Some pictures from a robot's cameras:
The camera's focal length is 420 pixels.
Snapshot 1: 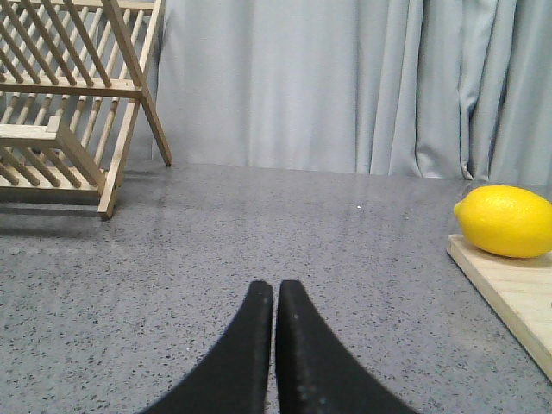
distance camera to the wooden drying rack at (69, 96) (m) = 0.585
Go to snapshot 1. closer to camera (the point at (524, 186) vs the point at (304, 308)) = point at (304, 308)
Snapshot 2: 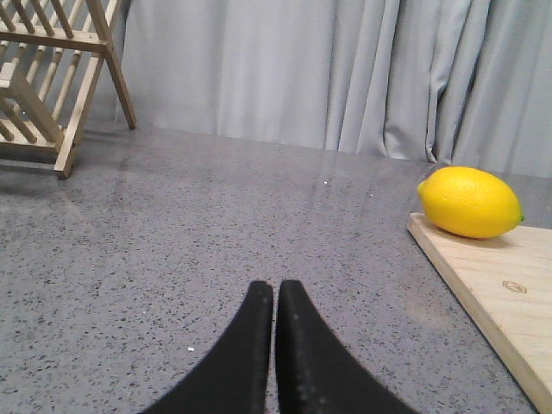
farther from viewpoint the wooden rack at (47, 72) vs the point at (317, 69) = point at (317, 69)
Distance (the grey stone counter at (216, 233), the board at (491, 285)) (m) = 0.225
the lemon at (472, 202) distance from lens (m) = 0.374
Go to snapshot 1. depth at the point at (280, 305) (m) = 0.098
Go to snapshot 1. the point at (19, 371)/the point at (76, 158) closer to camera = point at (19, 371)
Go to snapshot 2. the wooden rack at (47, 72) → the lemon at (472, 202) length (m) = 0.497
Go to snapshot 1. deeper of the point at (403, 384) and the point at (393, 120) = point at (393, 120)
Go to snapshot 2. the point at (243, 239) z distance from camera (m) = 0.375
